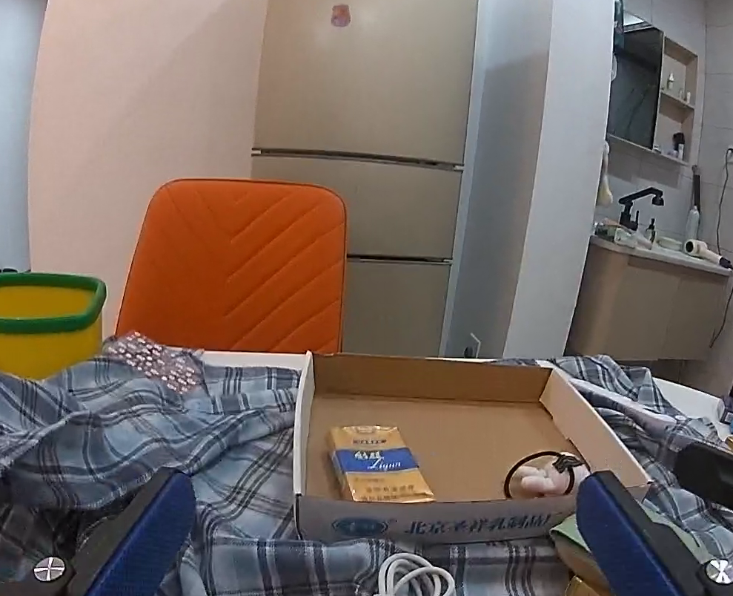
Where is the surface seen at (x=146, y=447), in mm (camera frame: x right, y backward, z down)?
(-141, -254, 92)

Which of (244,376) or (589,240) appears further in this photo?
(589,240)

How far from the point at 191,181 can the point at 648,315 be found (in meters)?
1.504

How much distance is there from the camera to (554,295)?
1334mm

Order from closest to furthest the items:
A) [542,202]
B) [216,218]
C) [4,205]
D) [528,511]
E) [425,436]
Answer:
[528,511]
[425,436]
[216,218]
[542,202]
[4,205]

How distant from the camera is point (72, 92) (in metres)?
1.270

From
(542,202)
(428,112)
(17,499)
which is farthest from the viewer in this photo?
(542,202)

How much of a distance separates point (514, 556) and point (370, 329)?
0.967m

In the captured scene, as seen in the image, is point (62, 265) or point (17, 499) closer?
point (17, 499)

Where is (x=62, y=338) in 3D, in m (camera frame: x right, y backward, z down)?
(-0.251, -0.314, 0.027)

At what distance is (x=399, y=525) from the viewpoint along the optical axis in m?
0.234

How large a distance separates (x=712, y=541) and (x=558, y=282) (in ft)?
3.887

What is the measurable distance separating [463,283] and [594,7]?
3.671ft

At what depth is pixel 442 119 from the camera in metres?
1.054

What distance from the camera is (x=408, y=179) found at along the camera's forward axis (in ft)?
3.559

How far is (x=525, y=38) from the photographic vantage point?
1.231m

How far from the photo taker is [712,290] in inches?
56.93

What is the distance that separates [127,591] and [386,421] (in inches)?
12.49

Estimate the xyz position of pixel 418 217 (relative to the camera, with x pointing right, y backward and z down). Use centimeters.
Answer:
(12.7, -111.7, -20.2)

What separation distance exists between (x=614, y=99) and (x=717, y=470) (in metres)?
1.923

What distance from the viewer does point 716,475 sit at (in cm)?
11.7

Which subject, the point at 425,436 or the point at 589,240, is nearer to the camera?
the point at 425,436

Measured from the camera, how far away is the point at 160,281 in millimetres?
673
